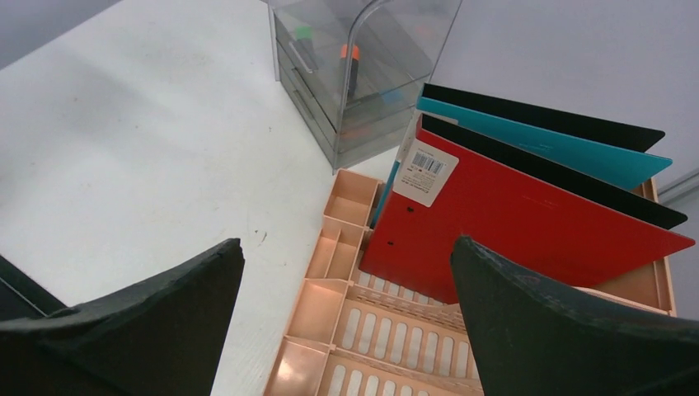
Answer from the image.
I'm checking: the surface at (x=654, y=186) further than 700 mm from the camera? No
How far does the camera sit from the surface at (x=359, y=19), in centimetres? Around 36.9 cm.
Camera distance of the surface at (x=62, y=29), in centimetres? Its depth is about 73.4 cm.
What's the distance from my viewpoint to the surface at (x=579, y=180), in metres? I'd say 0.298 m.
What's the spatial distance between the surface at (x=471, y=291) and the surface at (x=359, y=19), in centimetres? ~33.0 cm
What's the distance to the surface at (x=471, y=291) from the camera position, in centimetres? Estimated at 12.5 cm.
